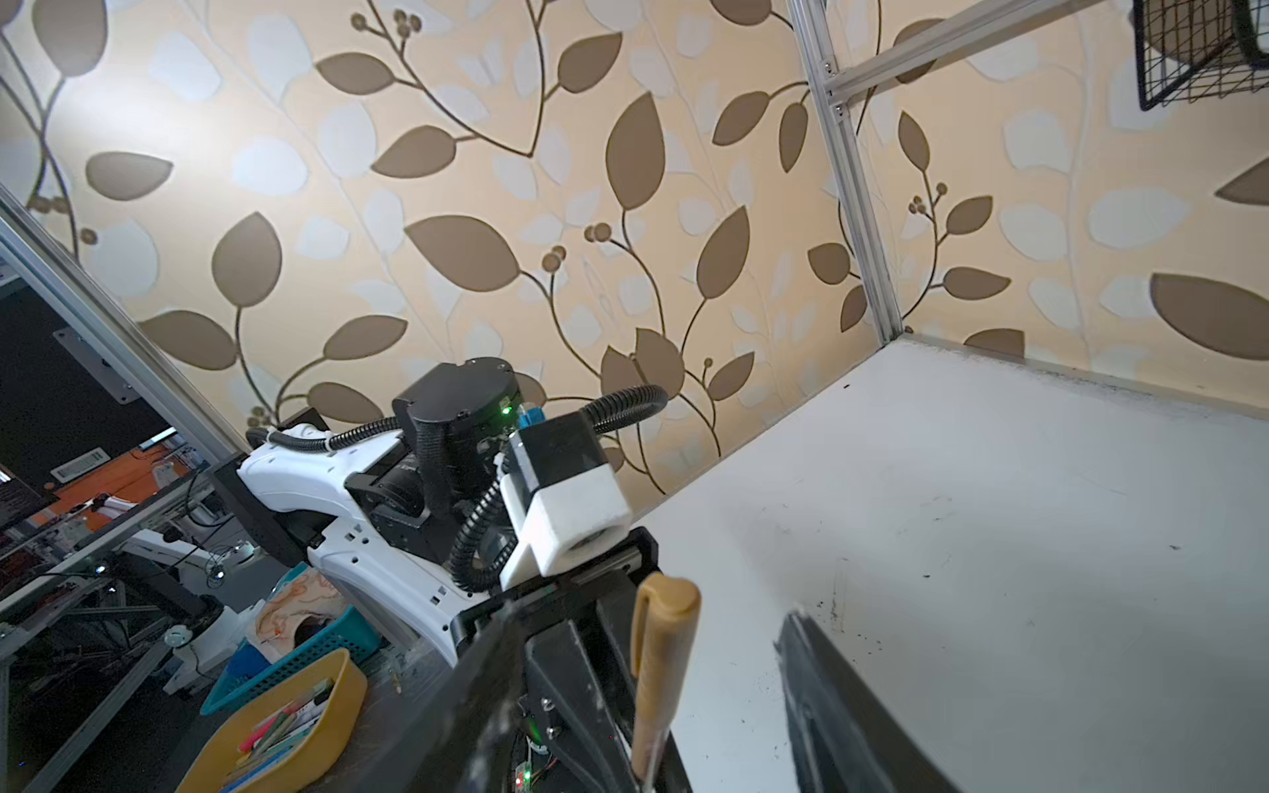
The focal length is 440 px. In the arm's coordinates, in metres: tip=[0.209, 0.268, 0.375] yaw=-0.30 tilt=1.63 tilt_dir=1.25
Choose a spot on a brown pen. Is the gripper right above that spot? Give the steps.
Brown pen: at (654, 670)
Where the gripper would land: (645, 639)
Offset right in the image: about 0.002 m
Offset up in the image: about -0.007 m
Image right, in the arm's axes = (cos(yaw), sin(yaw)) = (cos(-0.30), sin(-0.30)) = (0.955, -0.296)
Image up, in the arm's axes = (-sin(yaw), cos(yaw)) = (0.296, 0.955)
Move = offset right * image right + offset up * image up = 0.002 * (0.955, -0.296) + (-0.007) * (0.296, 0.955) = (0.000, -0.007) m
Goal = tip + move = (0.209, 0.268) + (0.000, -0.007) = (0.209, 0.261) m
Distance to move = sqrt(0.000^2 + (-0.007)^2) = 0.007 m
Lined up (within 0.02 m)? 0.007 < 0.02, so yes
